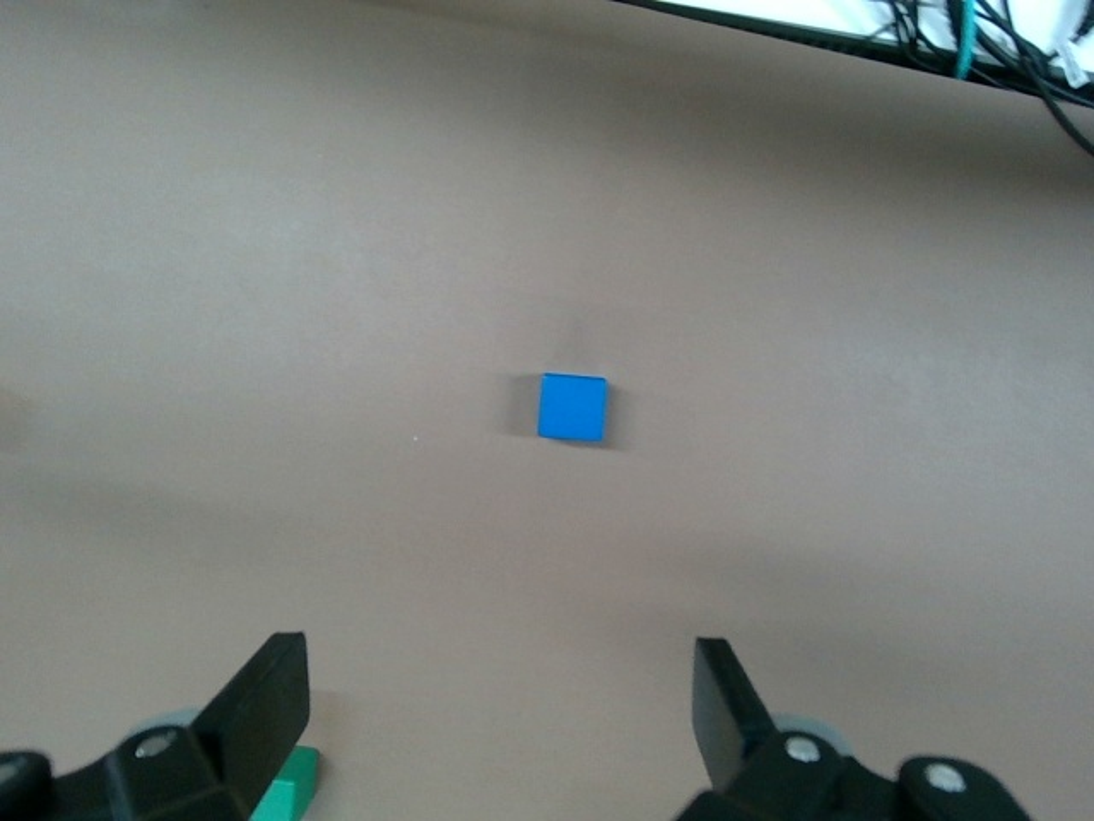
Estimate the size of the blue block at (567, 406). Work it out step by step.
Real span ≈ 5.1 cm
Endpoints: (541, 405), (606, 409)
Apparent span = √((606 - 541)² + (409 - 405)²) = 65 px
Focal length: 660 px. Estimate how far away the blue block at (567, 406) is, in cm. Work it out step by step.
Depth = focal length × real span / apparent span = 660 × 5.1 / 65 = 51.8 cm
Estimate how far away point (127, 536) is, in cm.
56.9
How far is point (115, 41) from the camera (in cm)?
54.7
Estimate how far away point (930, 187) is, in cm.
54.9
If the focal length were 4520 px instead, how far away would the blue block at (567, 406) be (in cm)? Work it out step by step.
Depth = focal length × real span / apparent span = 4520 × 5.1 / 65 = 354.6 cm
